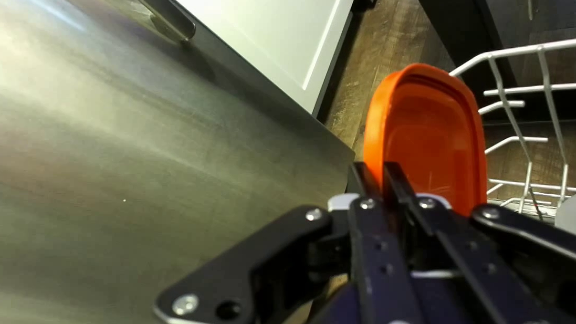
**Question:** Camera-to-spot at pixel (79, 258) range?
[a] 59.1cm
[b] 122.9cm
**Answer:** [a] 59.1cm

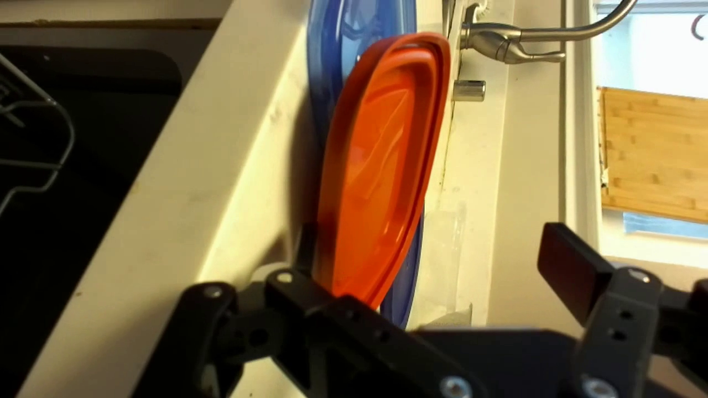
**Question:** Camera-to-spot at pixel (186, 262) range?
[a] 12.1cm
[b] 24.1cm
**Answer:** [a] 12.1cm

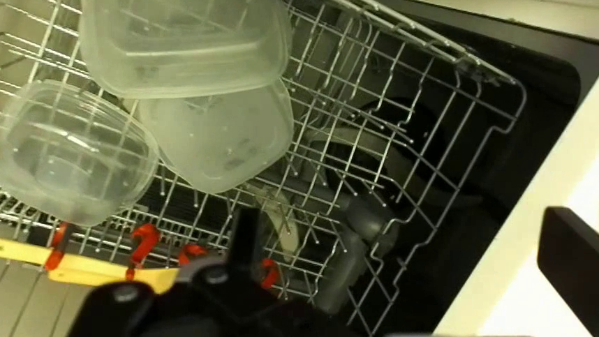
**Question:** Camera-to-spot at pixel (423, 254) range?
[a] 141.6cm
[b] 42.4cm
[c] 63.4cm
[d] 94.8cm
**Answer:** [c] 63.4cm

